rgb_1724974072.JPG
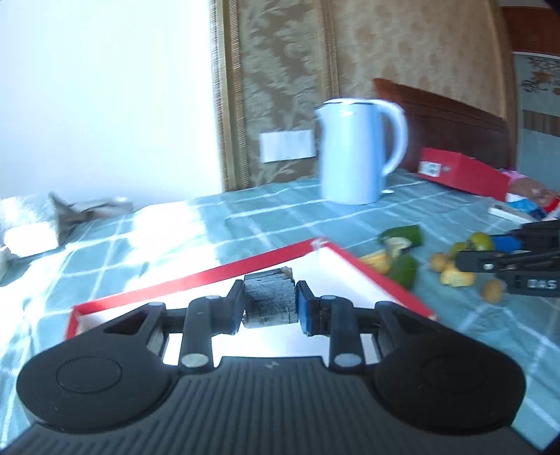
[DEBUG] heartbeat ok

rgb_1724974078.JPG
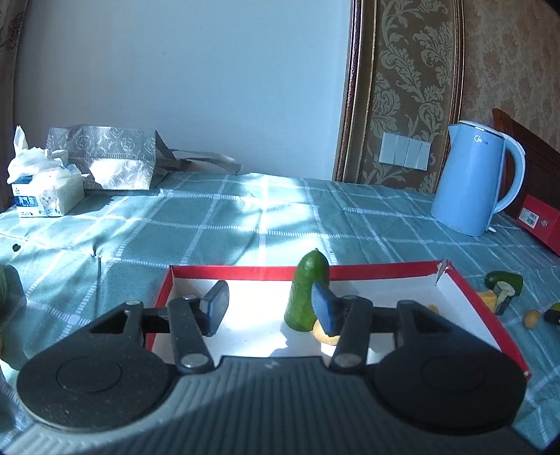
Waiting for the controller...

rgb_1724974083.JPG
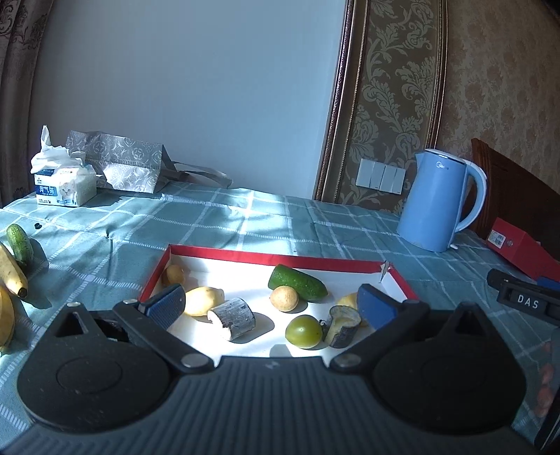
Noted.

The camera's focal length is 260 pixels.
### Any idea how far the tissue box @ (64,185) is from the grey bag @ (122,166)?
6.3 inches

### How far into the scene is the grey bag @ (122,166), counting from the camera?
21.2 inches

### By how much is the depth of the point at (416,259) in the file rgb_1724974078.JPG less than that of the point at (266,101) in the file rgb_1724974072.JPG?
14.7 inches

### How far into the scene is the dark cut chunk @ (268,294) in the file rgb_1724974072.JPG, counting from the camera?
5.4 inches

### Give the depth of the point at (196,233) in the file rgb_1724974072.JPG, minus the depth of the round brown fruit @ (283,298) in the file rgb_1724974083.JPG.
7.1 inches

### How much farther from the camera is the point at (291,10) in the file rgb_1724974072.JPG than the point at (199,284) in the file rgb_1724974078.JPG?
15.7 inches

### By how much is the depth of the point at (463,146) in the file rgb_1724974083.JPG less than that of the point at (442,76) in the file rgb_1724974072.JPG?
9.4 inches

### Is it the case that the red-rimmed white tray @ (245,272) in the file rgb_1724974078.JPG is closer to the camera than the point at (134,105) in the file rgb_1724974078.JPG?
yes

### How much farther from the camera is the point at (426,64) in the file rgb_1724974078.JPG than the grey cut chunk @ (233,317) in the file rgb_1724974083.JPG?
13.7 inches

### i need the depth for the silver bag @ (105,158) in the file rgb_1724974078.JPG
17.4 inches

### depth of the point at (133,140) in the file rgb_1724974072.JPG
25.2 inches

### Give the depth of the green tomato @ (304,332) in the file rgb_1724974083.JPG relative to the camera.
8.9 inches

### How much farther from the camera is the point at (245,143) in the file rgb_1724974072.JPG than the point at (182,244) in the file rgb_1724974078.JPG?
15.8 inches

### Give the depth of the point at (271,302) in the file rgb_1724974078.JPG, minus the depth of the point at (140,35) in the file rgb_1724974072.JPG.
-11.7 inches

